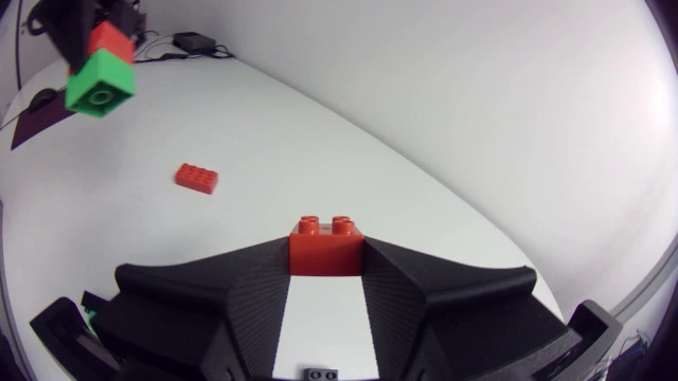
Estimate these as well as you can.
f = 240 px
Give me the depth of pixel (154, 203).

~276 millimetres

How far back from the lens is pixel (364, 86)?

~615 millimetres

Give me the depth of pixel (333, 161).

~495 millimetres

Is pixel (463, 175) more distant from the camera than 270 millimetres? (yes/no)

yes

